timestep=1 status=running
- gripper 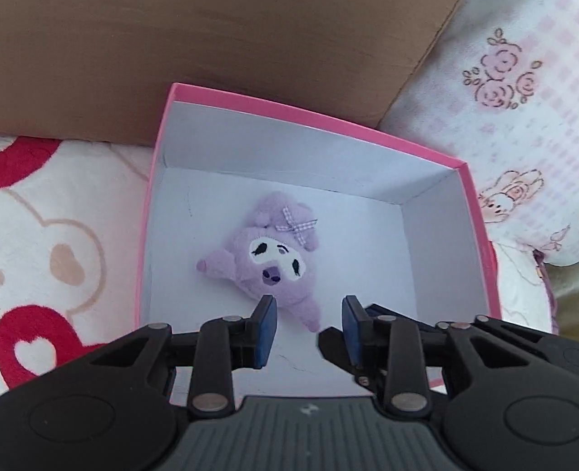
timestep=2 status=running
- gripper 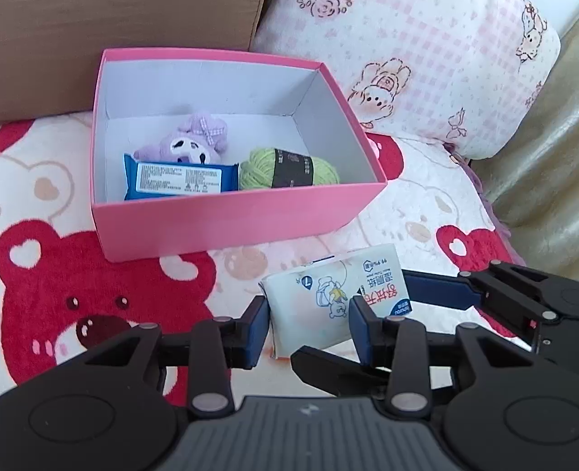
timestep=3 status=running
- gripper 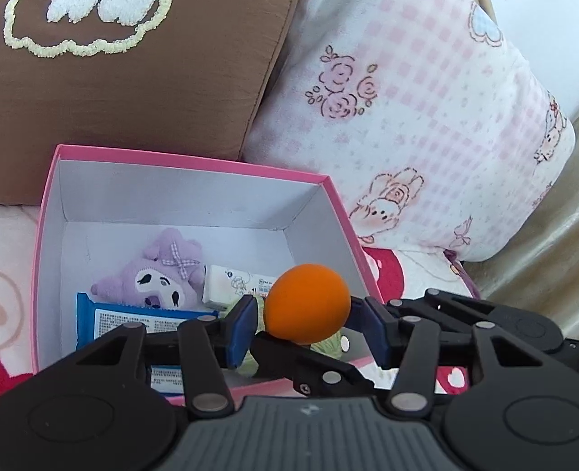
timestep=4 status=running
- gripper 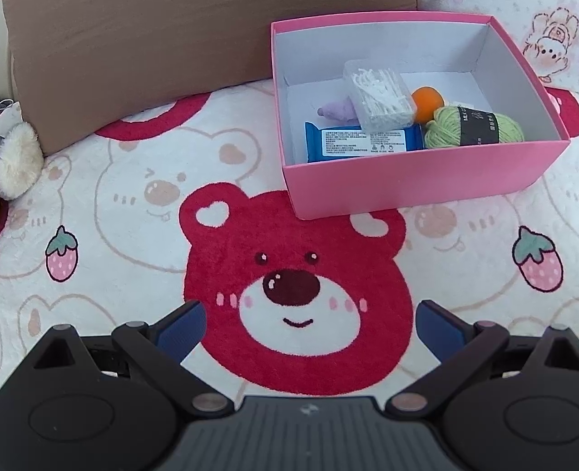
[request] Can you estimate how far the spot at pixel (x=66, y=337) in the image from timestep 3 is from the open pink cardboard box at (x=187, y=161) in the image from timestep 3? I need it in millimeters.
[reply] 201
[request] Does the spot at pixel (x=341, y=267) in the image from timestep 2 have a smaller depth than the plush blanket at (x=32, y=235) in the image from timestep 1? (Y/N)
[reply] Y
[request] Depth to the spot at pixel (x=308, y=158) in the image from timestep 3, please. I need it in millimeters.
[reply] 381
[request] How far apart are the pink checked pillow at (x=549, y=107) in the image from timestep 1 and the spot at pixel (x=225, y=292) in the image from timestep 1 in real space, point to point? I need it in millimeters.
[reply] 377
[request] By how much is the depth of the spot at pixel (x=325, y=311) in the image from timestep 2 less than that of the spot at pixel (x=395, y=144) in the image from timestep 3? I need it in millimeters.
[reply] 248
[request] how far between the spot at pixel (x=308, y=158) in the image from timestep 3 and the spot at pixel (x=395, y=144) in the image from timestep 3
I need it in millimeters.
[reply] 112
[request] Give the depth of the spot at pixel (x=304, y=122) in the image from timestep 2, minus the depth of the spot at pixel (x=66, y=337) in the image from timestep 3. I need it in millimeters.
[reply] 227
